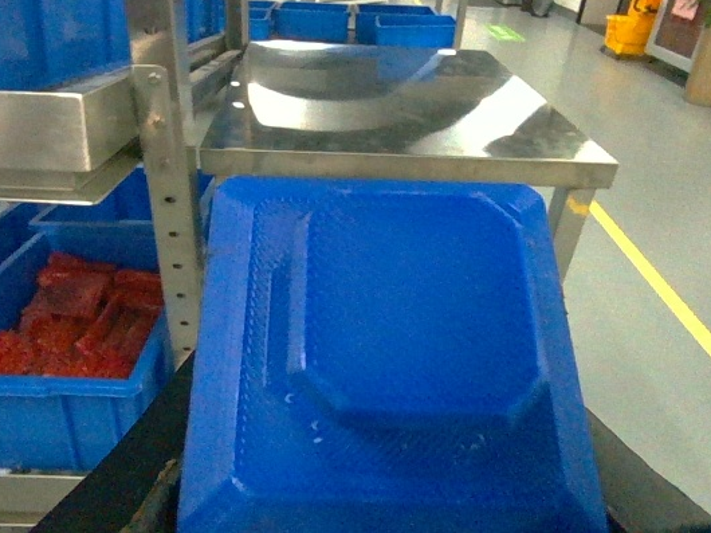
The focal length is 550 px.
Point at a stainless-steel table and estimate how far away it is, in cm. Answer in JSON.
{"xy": [409, 142], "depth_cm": 74.8}
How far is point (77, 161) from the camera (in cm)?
47.5
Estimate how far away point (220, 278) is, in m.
0.065
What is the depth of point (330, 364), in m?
0.061
